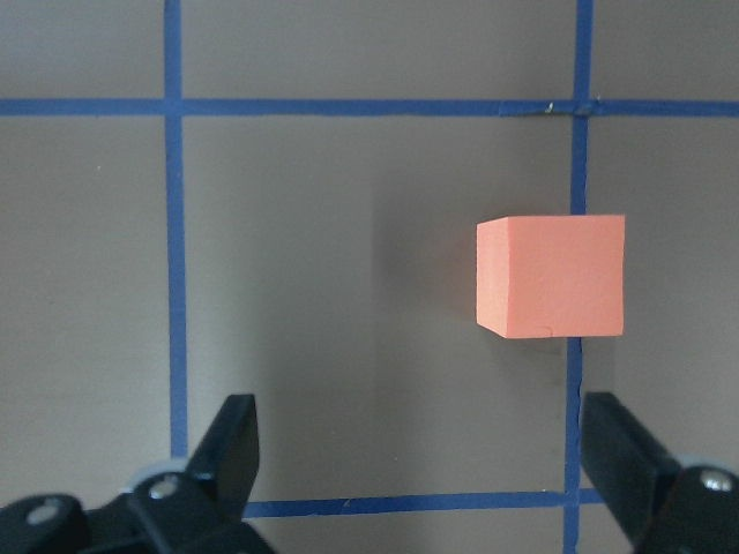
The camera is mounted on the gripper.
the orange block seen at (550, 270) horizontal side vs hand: right
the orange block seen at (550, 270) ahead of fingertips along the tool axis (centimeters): 11.7
